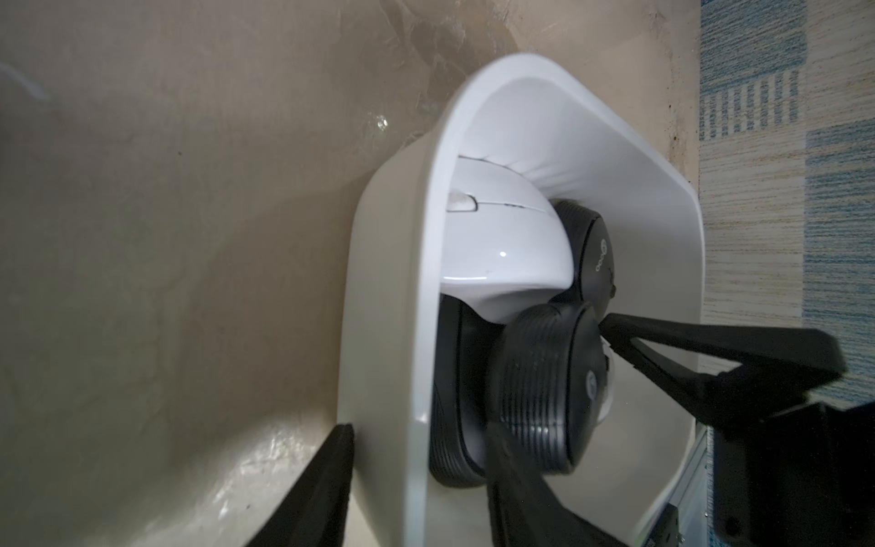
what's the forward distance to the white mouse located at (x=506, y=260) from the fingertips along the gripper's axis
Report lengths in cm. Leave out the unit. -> 4.7
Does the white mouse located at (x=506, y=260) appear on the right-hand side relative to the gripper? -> Yes.
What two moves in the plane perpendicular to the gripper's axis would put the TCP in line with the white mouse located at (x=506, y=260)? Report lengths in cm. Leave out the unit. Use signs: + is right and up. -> (3.2, 3.5)
